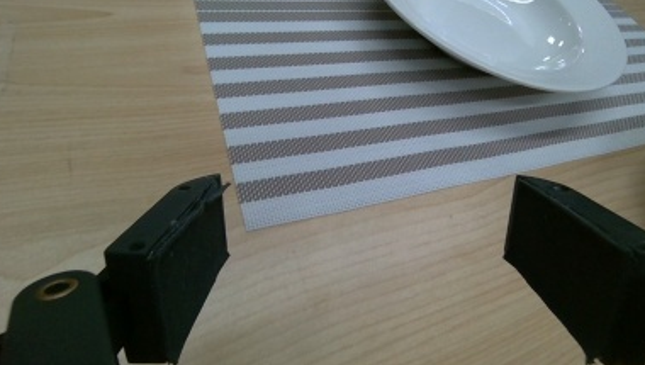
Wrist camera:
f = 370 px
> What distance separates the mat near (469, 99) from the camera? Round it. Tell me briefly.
About 10 inches from the camera.
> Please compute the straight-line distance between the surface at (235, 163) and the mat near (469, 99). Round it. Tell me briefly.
roughly 7 inches
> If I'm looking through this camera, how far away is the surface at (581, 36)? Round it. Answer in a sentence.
I'd estimate 11 inches.
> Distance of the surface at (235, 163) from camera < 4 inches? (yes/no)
No.
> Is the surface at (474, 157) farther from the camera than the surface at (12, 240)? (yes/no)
Yes.
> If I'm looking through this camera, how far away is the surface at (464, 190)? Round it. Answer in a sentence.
The surface at (464, 190) sits about 8 inches away.
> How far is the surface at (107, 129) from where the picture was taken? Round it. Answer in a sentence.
I'd say 7 inches.
